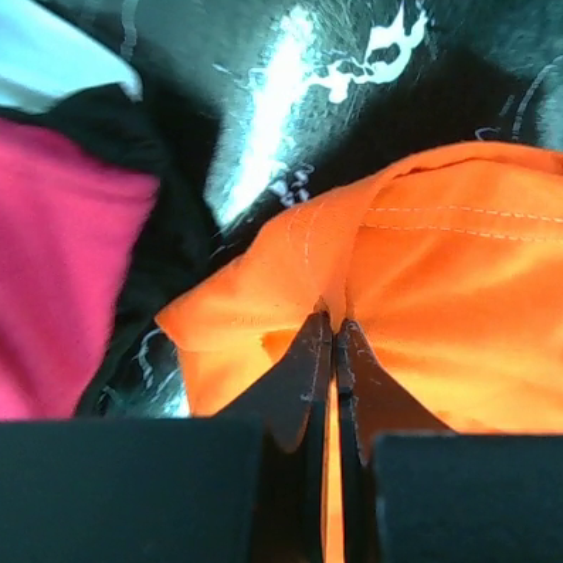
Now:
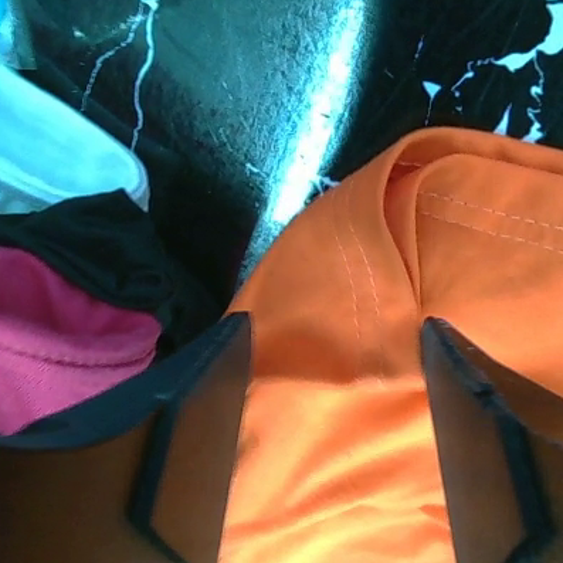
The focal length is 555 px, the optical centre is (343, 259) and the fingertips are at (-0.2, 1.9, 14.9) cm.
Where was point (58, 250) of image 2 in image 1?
[75, 128]
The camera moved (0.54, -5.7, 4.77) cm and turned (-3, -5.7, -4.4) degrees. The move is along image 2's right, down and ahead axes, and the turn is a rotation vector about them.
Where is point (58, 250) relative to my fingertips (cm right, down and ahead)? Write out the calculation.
In image 1: (75, 128)
Lens distortion: small
With the camera's turn undone = (75, 128) rotated by (3, 5.7, 4.4) degrees = (148, 85)
Parallax in y = 85 − 250 = -165 px
Pixels from centre = 85 − 259 = -174 px
Depth = (focal length × move down − pixels from centre × move ahead) ÷ parallax = (555 × (-5.7) − (-174) × 4.77) ÷ (-165) = (-3163.5 − (-829.98)) ÷ (-165) = -2333.52 ÷ (-165) = 14.1 cm
Right of the camera = (x − centre x) × depth ÷ focal length = (58 − 343) × 14.1 ÷ 555 = -7.2 cm
Down from the camera = (y − centre y) × depth ÷ focal length = (250 − 259) × 14.1 ÷ 555 = -0.2 cm
From the fingertips = (right, down, depth) − fingertips = (-7.2, -0.2, 14.1) − (-0.2, 1.9, 14.9) = (-7.0, -2.1, -0.8) cm
Between the fingers? no
